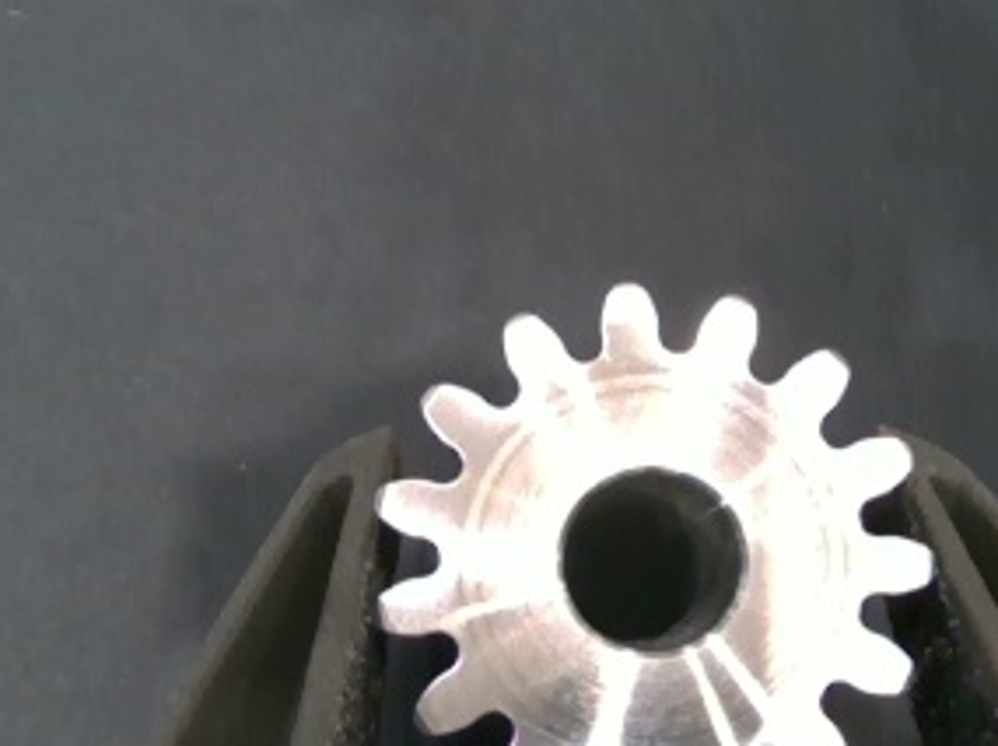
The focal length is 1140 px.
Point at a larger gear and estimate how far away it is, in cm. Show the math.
Location: (702, 607)
Endpoints: (397, 586), (903, 539)
Size in the image = sqrt((903 - 397)**2 + (586 - 539)**2) = 508 px
Real size ~ 4.4 cm
Distance from the camera = focal length * real size / size in the image = 1140 * 4.4 / 508 = 9.9 cm
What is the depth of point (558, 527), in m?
0.10
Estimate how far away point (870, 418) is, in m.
0.15
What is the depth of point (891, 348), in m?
0.15
